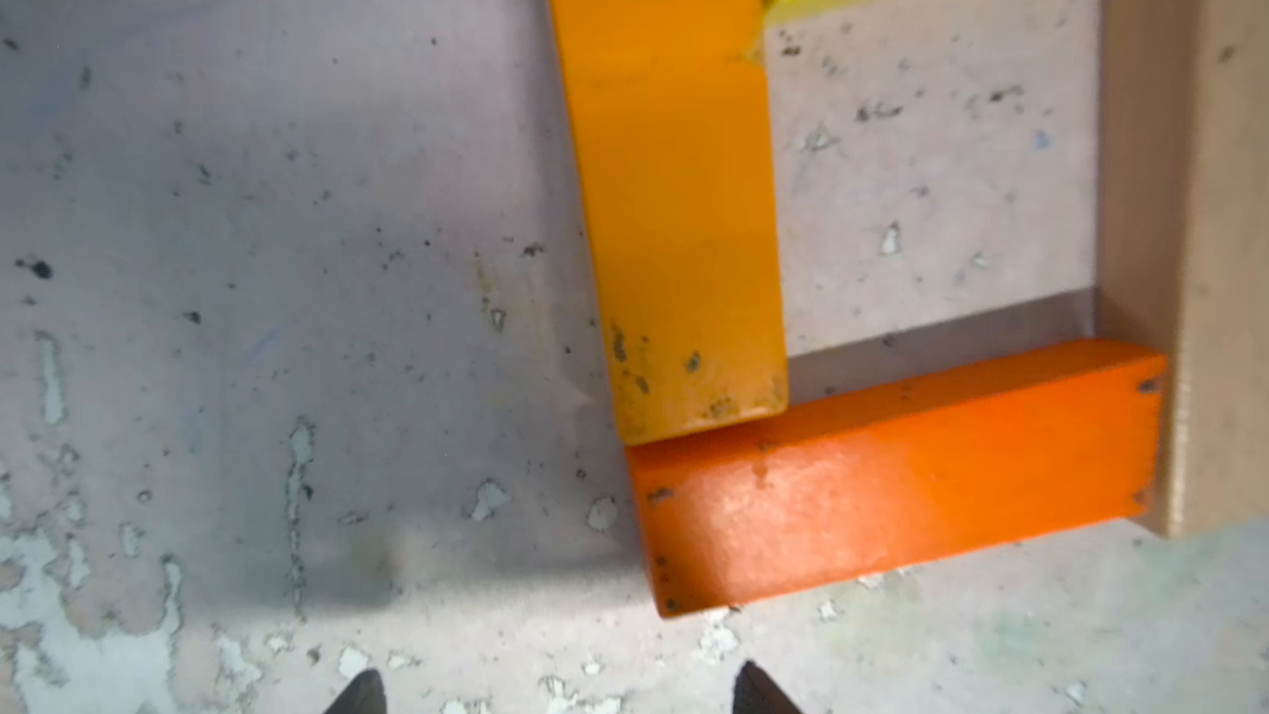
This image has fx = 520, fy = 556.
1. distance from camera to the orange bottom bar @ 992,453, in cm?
9.0 centimetres
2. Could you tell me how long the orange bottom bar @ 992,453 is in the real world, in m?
0.090 metres
